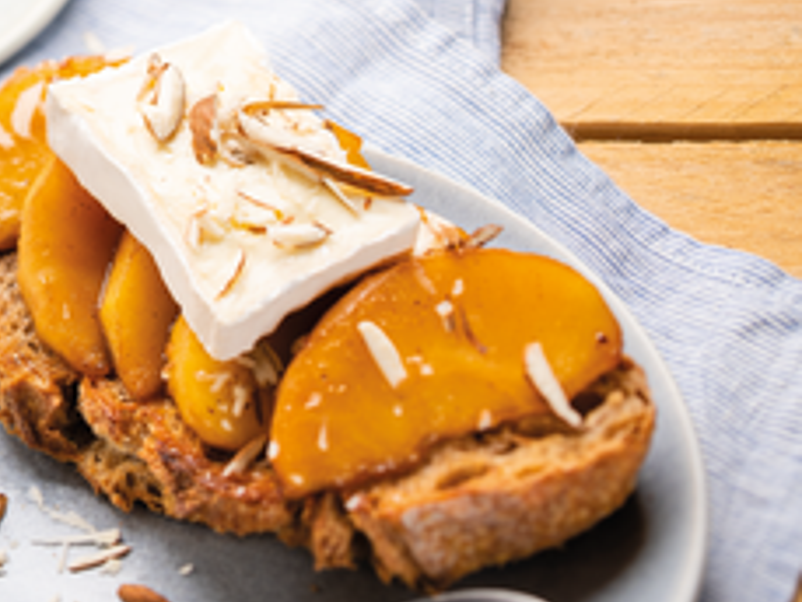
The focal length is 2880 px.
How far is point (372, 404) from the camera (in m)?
0.550
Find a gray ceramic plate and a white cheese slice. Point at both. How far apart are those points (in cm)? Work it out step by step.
Gray ceramic plate: at (218, 589), depth ≈ 56.2 cm
White cheese slice: at (218, 194), depth ≈ 57.1 cm
Difference across the image ≈ 7.7 cm
Depth difference = 57.1 − 56.2 = 0.9 cm
Distance = √(difference across the image² + depth difference²) = √(7.7² + 0.9²) = 7.8 cm
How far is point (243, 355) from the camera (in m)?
0.565
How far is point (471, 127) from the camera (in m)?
0.666
